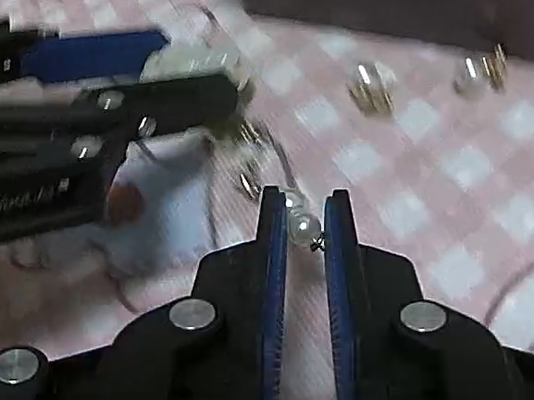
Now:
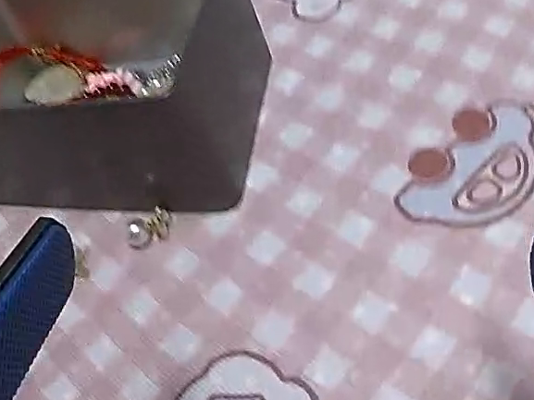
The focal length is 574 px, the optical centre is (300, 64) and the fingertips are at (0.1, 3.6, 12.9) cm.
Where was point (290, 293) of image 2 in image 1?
out of view
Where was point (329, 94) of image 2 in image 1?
out of view
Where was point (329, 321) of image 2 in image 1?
out of view
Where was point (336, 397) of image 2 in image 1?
out of view
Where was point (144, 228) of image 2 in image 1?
[481, 70]
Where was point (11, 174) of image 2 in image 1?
out of view
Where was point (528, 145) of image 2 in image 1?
out of view
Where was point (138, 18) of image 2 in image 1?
out of view
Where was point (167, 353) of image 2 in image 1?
[501, 227]
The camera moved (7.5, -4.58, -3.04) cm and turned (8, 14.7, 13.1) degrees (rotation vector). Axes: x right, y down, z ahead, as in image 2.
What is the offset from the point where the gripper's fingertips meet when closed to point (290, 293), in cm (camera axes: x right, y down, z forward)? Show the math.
Same point in image 1: out of view, so can't triangulate
Depth ≈ 18.8 cm
Right of the camera ≈ -0.4 cm
Down from the camera ≈ 8.0 cm
From the fingertips = (right, down, depth) - fingertips = (-0.4, 8.0, 18.8) - (0.1, 3.6, 12.9) = (-0.5, 4.4, 5.9) cm
Would closing now pinch that exact spot? no
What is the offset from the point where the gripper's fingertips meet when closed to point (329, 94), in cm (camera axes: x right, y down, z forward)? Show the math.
Same point in image 1: out of view, so can't triangulate
Depth ≈ 25.2 cm
Right of the camera = (x - centre x) * depth / focal length = (329 - 300) * 25.2 / 574 = 1.3 cm
Down from the camera = (y - centre y) * depth / focal length = (94 - 64) * 25.2 / 574 = 1.3 cm
From the fingertips = (right, down, depth) - fingertips = (1.3, 1.3, 25.2) - (0.1, 3.6, 12.9) = (1.2, -2.3, 12.3) cm
Would closing now pinch that exact spot? no
